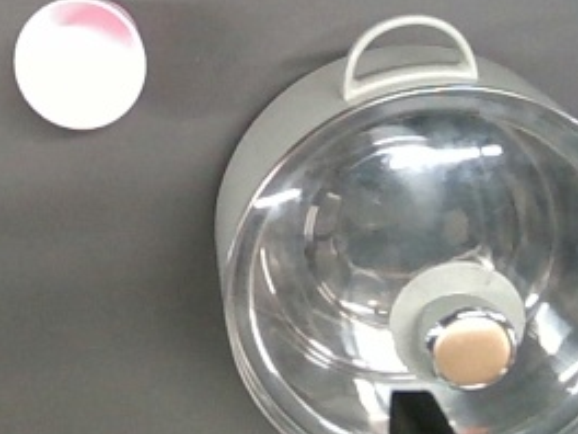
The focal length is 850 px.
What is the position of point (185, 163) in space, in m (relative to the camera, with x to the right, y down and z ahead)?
(-0.073, -0.037, 0.584)

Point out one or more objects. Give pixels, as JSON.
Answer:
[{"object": "glass lid", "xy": [436, 272]}]

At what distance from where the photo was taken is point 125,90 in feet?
1.620

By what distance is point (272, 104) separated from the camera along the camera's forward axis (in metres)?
0.546

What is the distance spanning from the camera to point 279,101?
1.765ft

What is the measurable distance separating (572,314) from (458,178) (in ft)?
0.346

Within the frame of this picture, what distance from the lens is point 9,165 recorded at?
1.875ft

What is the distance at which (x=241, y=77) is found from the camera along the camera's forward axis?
0.568 metres

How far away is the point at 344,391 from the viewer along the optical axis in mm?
558

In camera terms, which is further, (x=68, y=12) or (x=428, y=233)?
(x=428, y=233)

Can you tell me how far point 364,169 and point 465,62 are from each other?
125 mm

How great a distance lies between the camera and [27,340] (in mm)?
617

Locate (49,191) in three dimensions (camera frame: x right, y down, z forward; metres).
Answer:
(-0.168, -0.017, 0.581)

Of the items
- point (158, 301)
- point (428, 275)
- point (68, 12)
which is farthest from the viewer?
point (158, 301)

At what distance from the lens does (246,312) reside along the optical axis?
496 mm

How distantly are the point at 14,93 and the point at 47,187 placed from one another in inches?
2.76

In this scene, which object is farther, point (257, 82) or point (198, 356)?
point (198, 356)

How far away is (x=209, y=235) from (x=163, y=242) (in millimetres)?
33
